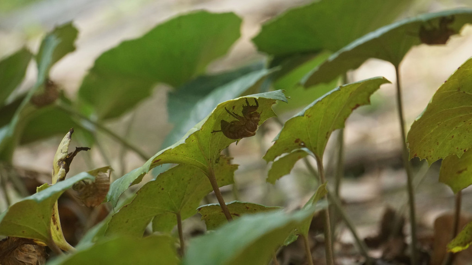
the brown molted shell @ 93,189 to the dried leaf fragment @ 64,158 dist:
3.4 centimetres
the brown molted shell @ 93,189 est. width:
1.9 centimetres
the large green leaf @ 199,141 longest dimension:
13.5 centimetres
